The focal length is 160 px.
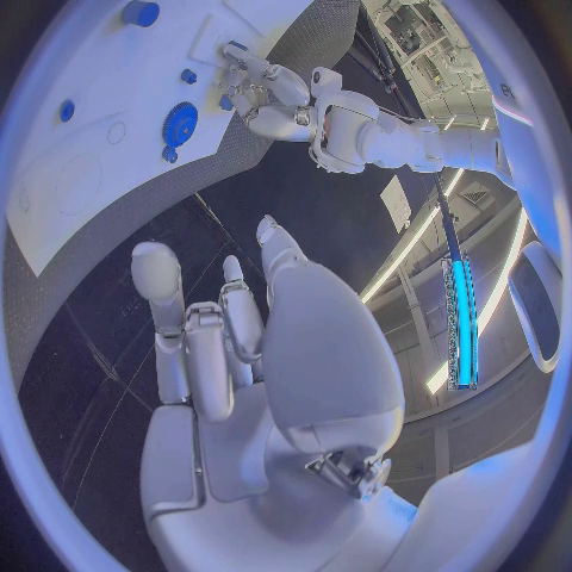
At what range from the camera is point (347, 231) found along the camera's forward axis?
3.371 feet

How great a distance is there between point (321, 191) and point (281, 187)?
24.6 cm

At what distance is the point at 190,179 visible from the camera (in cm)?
31.1

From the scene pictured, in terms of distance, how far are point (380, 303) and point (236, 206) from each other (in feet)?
8.30

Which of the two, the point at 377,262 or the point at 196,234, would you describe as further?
the point at 377,262

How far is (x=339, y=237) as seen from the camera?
1.04 m

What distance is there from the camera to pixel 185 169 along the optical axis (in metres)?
0.27

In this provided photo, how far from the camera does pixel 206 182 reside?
400 millimetres

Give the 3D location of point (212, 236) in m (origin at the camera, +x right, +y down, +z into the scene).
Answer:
(-0.419, -0.242, 0.921)

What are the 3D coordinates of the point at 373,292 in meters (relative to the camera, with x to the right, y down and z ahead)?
(1.429, 0.085, 2.245)

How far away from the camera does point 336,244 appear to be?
1.06 m

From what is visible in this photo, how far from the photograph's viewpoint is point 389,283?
7.610 ft

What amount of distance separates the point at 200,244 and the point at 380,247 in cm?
123.7

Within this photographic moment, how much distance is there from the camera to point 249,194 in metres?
0.92

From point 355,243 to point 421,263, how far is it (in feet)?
7.93

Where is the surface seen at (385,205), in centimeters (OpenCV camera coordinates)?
(74.4, -45.7, 95.0)

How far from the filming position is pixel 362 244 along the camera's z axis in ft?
3.49

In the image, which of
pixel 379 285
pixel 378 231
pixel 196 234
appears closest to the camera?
pixel 196 234

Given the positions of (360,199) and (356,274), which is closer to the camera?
(360,199)

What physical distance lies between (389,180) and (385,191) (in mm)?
71

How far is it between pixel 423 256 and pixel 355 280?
2376mm

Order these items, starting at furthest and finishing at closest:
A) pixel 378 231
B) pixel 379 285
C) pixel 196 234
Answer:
pixel 379 285 > pixel 378 231 > pixel 196 234
